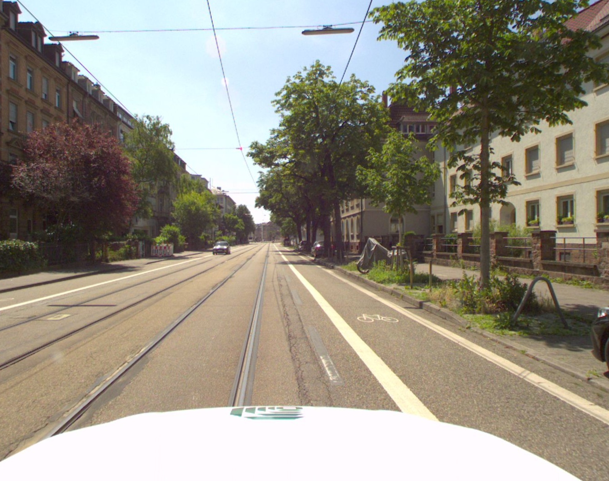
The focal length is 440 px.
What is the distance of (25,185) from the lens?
23049 mm

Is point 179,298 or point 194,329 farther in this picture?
point 179,298

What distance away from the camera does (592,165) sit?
2163 cm

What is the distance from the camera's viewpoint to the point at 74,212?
24.9m

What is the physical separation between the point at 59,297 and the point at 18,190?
1558 centimetres

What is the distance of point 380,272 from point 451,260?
666 centimetres

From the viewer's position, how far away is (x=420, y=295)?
38.1 ft

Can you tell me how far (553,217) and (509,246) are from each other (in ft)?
28.6

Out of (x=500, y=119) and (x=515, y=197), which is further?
(x=515, y=197)

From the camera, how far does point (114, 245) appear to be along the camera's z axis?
111 feet

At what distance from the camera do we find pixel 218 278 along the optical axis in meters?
18.1

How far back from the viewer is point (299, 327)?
25.9 feet

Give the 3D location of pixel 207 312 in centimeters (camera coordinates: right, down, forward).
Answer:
(-216, 155, 949)

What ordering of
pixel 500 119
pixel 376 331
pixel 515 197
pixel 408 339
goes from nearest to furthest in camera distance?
pixel 408 339 < pixel 376 331 < pixel 500 119 < pixel 515 197

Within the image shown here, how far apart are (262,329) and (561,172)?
852 inches

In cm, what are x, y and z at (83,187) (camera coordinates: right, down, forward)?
(-1224, -287, 2325)

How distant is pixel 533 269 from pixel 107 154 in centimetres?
2342

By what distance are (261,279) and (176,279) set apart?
356 centimetres

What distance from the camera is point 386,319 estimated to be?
890cm

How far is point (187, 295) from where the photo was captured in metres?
12.2

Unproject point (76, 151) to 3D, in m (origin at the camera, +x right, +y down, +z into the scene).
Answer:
(-13.15, -5.04, 24.19)

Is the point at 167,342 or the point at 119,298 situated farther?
the point at 119,298

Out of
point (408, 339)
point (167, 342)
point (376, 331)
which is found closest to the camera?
point (167, 342)
